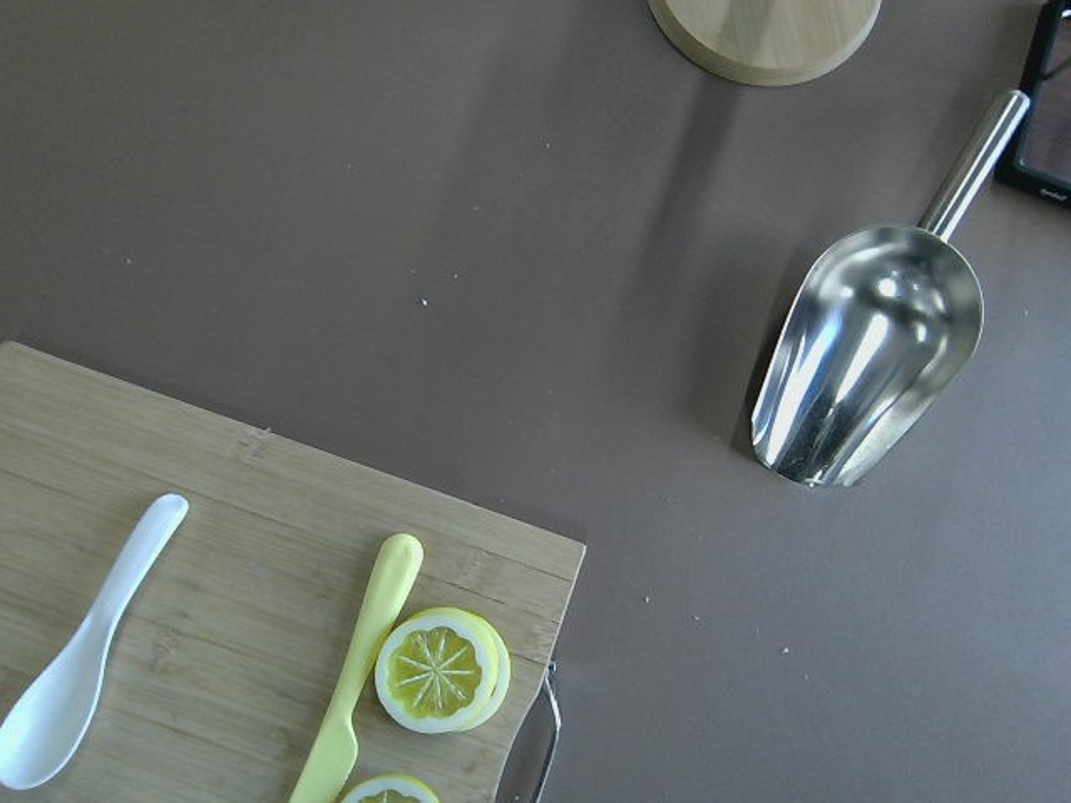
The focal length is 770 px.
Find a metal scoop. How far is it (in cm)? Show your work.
Pixel: (882, 325)
Edge pixels: (844, 238), (975, 347)
Span in pixels = √((975 − 844)² + (347 − 238)²) = 170 px
Actual span ≈ 9.1 cm
Distance = focal length × actual span / span in pixels = 770 × 9.1 / 170 = 41.2 cm
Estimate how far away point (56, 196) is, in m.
0.436
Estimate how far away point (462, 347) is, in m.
0.437
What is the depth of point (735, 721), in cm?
41.6
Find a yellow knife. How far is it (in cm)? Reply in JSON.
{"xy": [332, 756], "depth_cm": 38.0}
